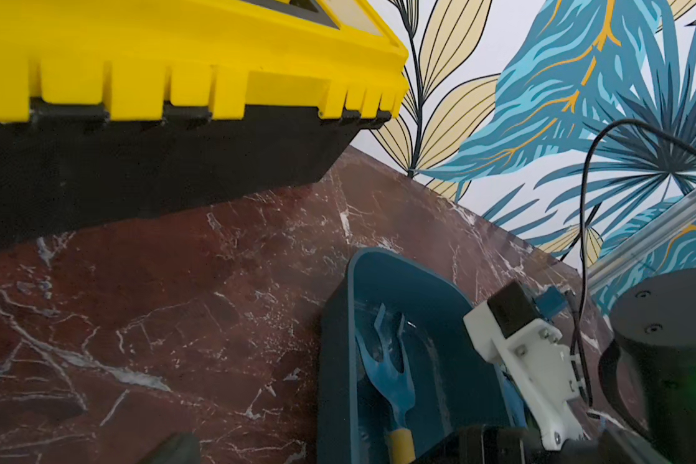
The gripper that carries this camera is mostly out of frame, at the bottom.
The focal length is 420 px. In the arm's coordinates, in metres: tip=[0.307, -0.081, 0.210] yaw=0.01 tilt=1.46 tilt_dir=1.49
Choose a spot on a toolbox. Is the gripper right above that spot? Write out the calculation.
Toolbox: at (94, 53)
Going straight down, the gripper lands: below the image
Error right in the image: about -0.128 m
Error up in the image: about 0.130 m
Image right, in the arm's axes = (cos(yaw), sin(yaw)) = (cos(0.01), sin(0.01)) = (1.000, 0.010)
Image up, in the arm's axes = (-sin(yaw), cos(yaw)) = (-0.010, 1.000)
Move = error right * image right + error up * image up = -0.128 * (1.000, 0.010) + 0.130 * (-0.010, 1.000) = (-0.129, 0.129) m
Goal = tip + move = (0.307, -0.081) + (-0.129, 0.129) = (0.178, 0.048) m
Length of the move = sqrt((-0.129)^2 + 0.129^2) = 0.182 m
Lined up (within 0.02 m)? 0.182 >= 0.02, so no
